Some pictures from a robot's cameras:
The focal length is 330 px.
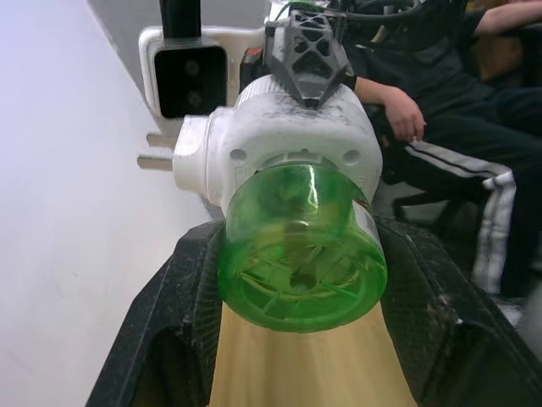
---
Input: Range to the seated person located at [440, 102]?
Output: about 921 mm
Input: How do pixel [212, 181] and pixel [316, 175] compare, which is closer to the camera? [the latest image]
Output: pixel [316, 175]
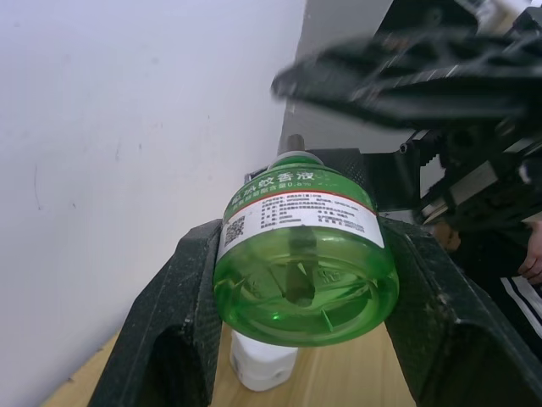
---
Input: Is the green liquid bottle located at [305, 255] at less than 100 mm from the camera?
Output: yes
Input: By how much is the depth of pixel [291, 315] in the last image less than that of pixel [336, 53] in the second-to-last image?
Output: 35 mm
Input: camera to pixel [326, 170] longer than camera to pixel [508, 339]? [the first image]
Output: yes
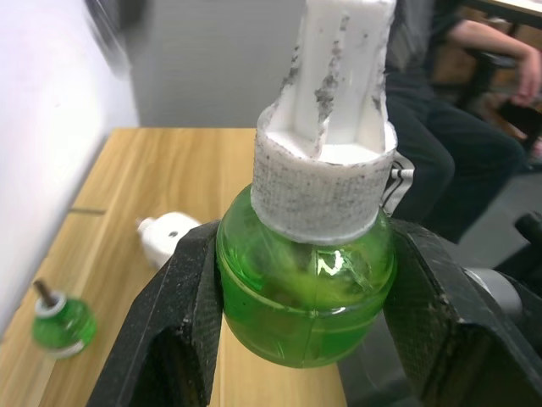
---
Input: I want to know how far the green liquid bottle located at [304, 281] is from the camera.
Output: about 65 mm
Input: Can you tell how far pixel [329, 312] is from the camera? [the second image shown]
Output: about 80 mm
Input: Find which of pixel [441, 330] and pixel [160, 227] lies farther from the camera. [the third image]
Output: pixel [160, 227]
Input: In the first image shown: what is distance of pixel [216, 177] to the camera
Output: about 112 mm
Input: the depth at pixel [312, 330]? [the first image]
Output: about 92 mm
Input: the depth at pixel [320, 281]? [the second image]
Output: about 72 mm
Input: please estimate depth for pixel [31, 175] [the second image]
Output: about 230 mm
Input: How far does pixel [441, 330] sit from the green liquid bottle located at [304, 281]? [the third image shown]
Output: about 26 mm
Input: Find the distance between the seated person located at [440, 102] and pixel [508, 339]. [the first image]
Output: about 1016 mm
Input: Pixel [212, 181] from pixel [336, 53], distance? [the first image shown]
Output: about 62 mm
